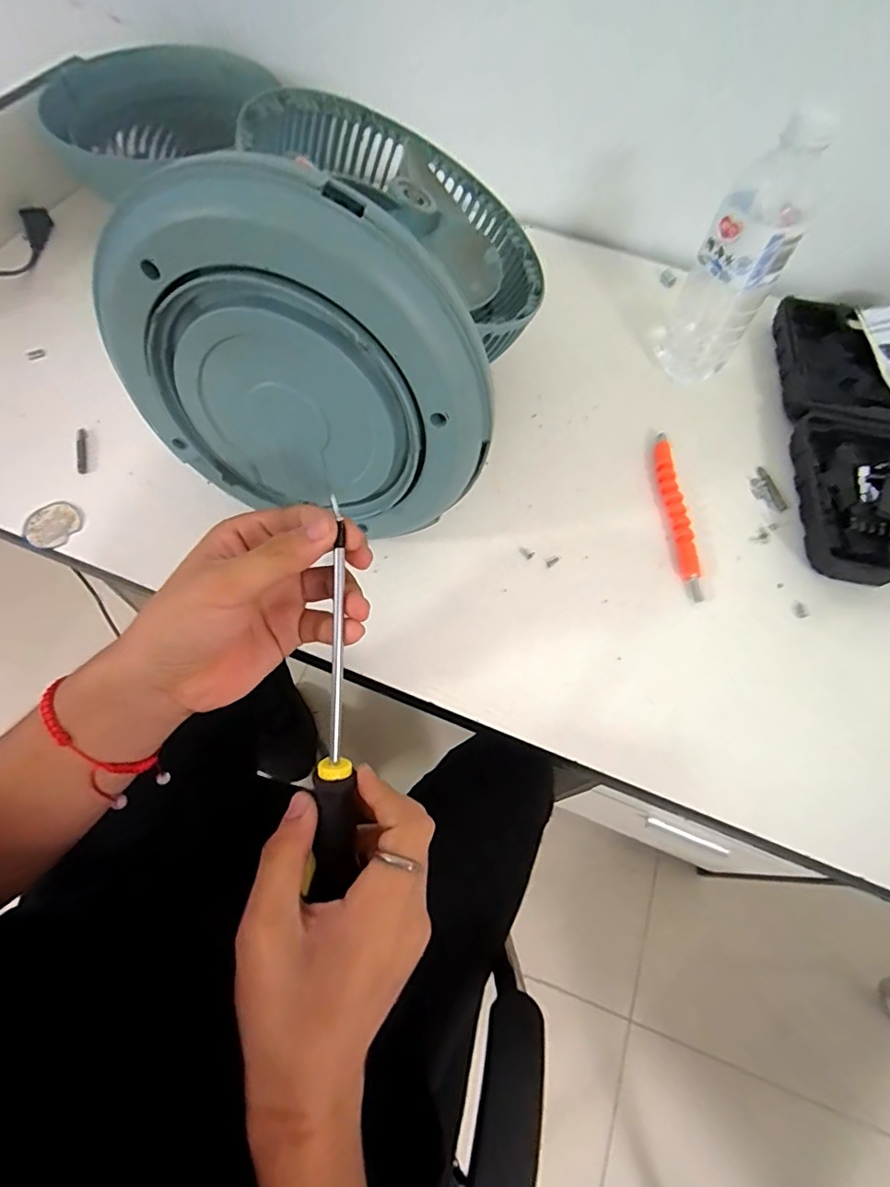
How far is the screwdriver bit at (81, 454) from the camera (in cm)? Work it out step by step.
Edges: (81, 428), (82, 475)
Actual size: about 4.1 cm
Size in the image = sqrt((82 - 81)^2 + (475 - 428)^2) = 47 px
Focal length: about 530 px
Distance from the camera = focal length * actual size / size in the image = 530 * 4.1 / 47 = 46.2 cm
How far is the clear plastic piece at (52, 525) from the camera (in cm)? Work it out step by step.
Edges: (22, 525), (83, 525)
Actual size: about 5.0 cm
Size in the image = 83 - 22 = 61 px
Distance from the camera = focal length * actual size / size in the image = 530 * 5.0 / 61 = 43.4 cm
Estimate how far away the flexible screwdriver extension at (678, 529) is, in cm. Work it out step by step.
Edges: (656, 438), (697, 602)
Actual size: about 14.7 cm
Size in the image = sqrt((697 - 656)^2 + (602 - 438)^2) = 169 px
Distance from the camera = focal length * actual size / size in the image = 530 * 14.7 / 169 = 46.1 cm
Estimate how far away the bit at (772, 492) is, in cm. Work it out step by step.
Edges: (757, 467), (783, 512)
Actual size: about 4.7 cm
Size in the image = sqrt((783 - 757)^2 + (512 - 467)^2) = 52 px
Distance from the camera = focal length * actual size / size in the image = 530 * 4.7 / 52 = 47.9 cm
